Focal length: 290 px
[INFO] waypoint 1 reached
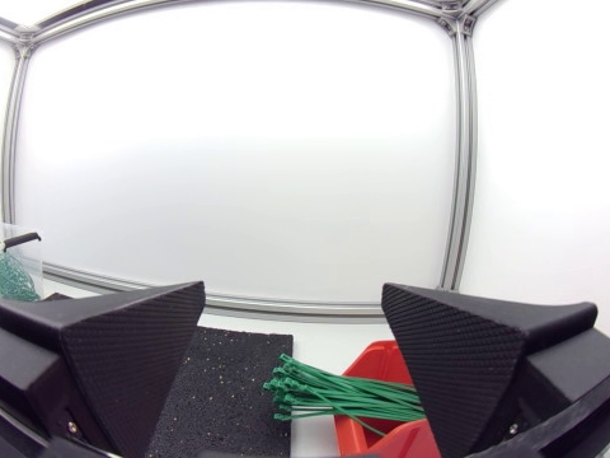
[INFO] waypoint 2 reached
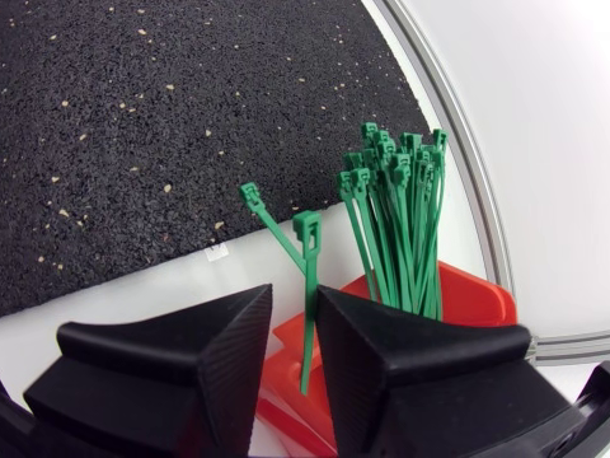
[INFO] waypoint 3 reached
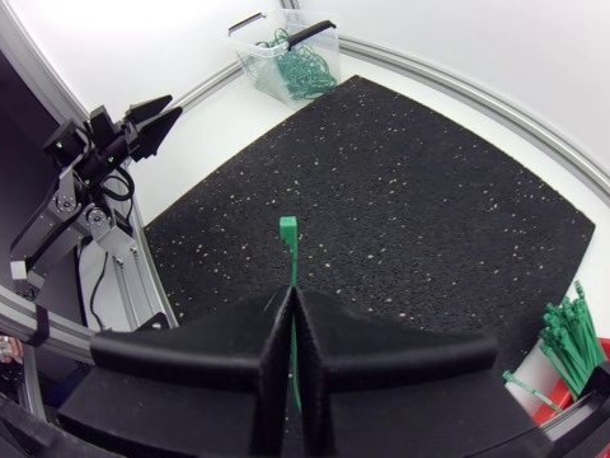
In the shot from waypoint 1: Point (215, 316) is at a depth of 61 centimeters.
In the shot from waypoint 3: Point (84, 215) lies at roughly 38 centimeters from the camera.
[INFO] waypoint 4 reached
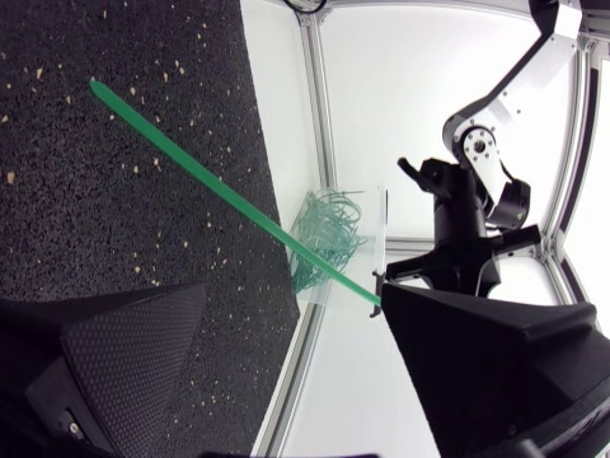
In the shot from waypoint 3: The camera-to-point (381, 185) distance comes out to 44 centimeters.
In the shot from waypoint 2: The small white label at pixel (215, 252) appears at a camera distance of 18 centimeters.
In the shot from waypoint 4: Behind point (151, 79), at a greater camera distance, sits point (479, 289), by 5 centimeters.
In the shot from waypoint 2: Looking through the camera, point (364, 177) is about 13 centimeters away.
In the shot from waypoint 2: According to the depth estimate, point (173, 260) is 16 centimeters from the camera.
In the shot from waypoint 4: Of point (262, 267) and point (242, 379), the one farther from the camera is point (262, 267).
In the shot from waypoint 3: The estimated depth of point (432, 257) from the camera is 36 centimeters.
